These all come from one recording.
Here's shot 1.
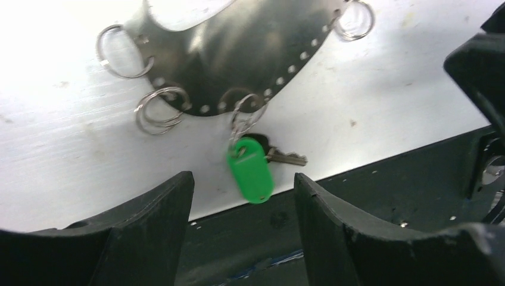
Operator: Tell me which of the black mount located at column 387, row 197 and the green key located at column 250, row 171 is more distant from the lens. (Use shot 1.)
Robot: The black mount.
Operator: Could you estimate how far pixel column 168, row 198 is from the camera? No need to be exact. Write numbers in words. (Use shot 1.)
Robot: Four inches.
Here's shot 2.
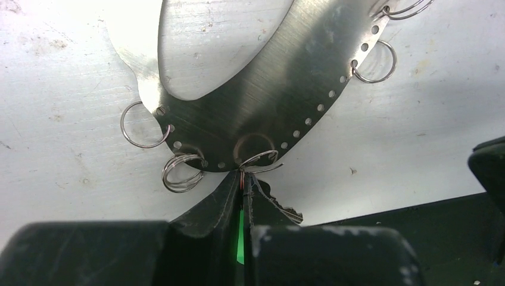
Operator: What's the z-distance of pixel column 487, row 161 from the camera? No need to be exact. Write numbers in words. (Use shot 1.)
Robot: Ten inches.
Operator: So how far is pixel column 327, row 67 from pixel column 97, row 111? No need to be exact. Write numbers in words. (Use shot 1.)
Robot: Five inches.
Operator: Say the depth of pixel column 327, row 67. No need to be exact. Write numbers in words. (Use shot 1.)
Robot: Six inches.
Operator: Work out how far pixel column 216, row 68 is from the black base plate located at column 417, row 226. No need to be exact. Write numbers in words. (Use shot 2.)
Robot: Seven inches.
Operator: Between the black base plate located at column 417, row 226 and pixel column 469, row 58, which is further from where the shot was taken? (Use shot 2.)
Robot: The black base plate located at column 417, row 226.
